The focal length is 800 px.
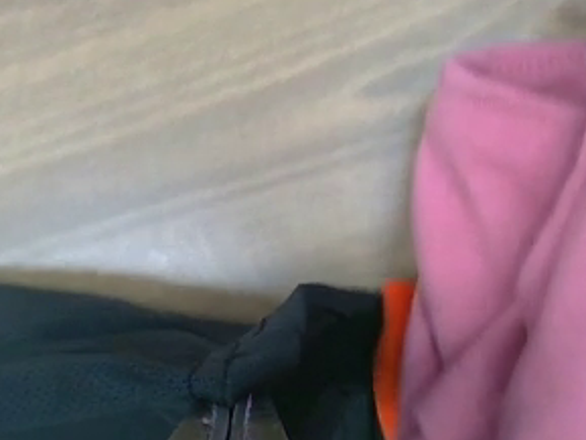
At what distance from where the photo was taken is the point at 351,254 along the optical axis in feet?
0.769

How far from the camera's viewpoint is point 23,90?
248 millimetres

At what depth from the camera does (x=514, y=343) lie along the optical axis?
16.4 centimetres

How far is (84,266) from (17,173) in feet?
0.118

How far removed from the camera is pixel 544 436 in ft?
0.488

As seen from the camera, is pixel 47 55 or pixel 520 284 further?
pixel 47 55

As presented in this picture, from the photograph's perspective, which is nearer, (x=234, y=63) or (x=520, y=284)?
(x=520, y=284)

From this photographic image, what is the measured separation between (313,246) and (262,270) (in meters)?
0.017

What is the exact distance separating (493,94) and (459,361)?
5.9 cm

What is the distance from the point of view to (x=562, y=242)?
6.19 inches

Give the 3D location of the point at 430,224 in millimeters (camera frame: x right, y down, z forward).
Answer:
(32, 1, 187)

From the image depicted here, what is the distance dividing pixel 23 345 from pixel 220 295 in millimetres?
59

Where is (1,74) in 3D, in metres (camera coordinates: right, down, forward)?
(-0.090, -0.045, 0.249)

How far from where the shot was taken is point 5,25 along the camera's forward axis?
0.250 meters

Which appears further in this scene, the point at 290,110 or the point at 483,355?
the point at 290,110

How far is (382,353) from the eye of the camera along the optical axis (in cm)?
20.7

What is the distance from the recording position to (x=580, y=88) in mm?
185

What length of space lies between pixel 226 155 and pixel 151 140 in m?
0.023

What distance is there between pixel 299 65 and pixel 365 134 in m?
0.028

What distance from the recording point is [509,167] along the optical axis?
0.177 metres

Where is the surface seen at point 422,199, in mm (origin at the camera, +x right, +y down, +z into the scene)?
(30, -4, 190)
